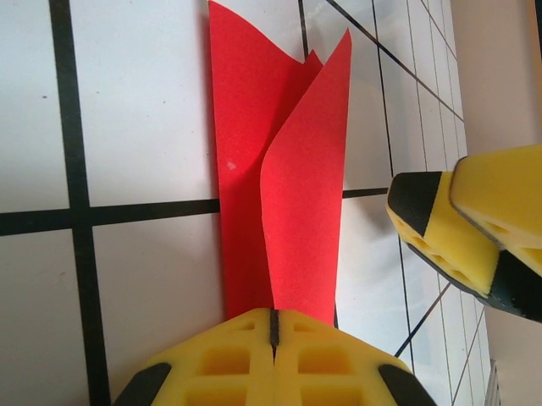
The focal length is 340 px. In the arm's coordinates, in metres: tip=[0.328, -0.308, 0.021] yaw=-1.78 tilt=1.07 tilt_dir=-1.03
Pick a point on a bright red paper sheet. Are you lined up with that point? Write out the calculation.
Bright red paper sheet: at (281, 107)
Where the gripper would land, going straight down: (242, 322)
Offset right in the picture ≈ 0.015 m
Offset up in the picture ≈ 0.075 m
Picture right, in the arm's axes = (cos(yaw), sin(yaw)) = (cos(-1.78), sin(-1.78)) = (-0.208, -0.978)
Picture up, in the arm's axes = (-sin(yaw), cos(yaw)) = (0.978, -0.208)
Move = offset right * picture right + offset up * picture up = 0.015 * (-0.208, -0.978) + 0.075 * (0.978, -0.208) = (0.070, -0.030) m
Target = tip + move = (0.328, -0.308) + (0.070, -0.030) = (0.398, -0.338) m
Length of the move = sqrt(0.070^2 + (-0.030)^2) = 0.076 m
Lined up (within 0.02 m)? 0.076 >= 0.02, so no
